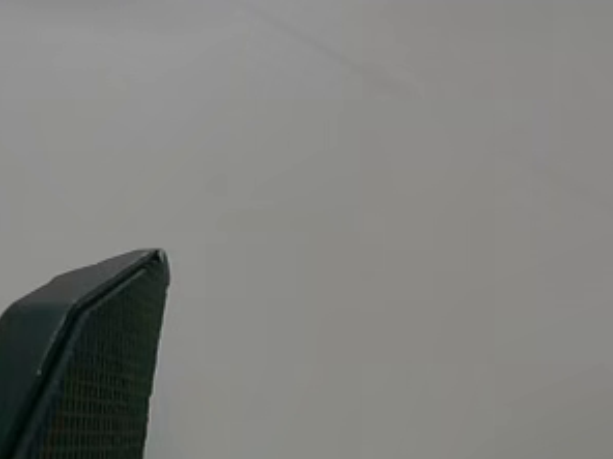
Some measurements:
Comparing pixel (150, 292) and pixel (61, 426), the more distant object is pixel (150, 292).
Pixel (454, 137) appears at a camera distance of 34 cm.
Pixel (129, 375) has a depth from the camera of 9 cm.
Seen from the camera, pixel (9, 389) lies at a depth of 7 cm.
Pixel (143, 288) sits 9 cm from the camera.
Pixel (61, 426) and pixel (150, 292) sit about 3 cm from each other.
